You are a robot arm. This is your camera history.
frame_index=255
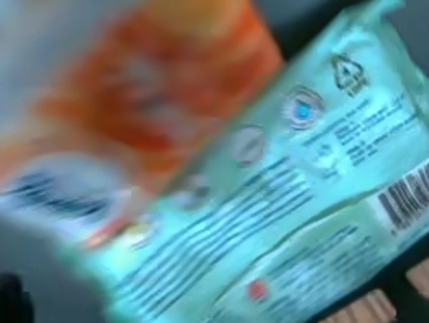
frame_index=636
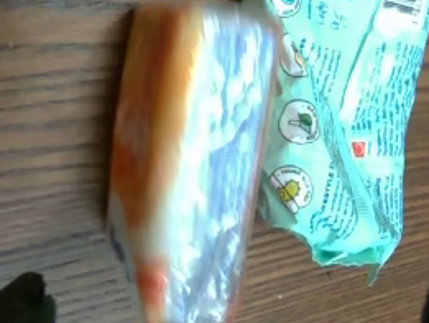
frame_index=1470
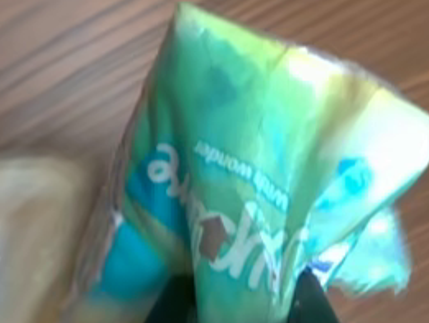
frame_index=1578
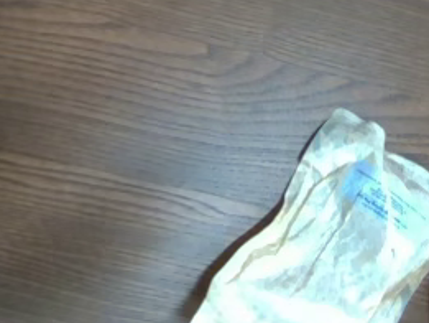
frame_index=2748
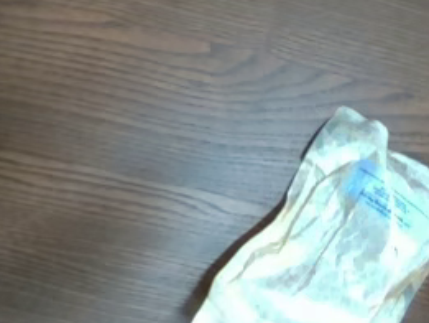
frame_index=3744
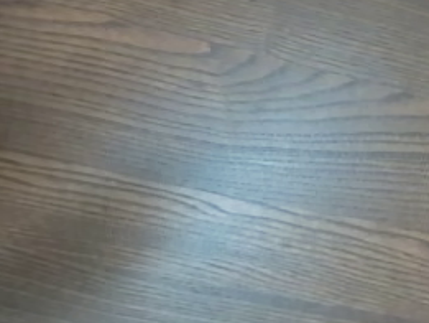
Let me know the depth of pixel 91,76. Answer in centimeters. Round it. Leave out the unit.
43

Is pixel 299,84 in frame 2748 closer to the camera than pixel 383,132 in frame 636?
no

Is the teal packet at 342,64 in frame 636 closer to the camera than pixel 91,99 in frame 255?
no

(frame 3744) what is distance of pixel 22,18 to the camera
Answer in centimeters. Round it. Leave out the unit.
43

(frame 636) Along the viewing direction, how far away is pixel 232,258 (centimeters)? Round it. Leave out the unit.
13

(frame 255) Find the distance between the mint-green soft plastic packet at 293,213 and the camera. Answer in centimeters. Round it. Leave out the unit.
15

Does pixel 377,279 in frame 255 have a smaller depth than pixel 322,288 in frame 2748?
yes

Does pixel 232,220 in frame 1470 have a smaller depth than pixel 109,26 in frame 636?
yes

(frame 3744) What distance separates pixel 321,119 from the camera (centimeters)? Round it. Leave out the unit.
46

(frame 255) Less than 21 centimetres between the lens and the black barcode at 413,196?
yes

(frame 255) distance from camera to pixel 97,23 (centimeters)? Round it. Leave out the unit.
12

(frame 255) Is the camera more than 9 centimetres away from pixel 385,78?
yes

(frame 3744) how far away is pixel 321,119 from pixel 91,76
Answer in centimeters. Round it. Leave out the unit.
20

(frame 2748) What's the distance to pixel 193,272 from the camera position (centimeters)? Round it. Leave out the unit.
44

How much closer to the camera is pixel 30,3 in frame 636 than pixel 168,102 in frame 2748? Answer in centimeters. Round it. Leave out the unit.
30

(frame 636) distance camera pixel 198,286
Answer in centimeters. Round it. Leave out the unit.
13

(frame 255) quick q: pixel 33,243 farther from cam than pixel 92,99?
yes

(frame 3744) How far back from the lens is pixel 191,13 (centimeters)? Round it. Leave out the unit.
45

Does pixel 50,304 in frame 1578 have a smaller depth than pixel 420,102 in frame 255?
no

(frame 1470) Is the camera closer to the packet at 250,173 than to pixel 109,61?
yes

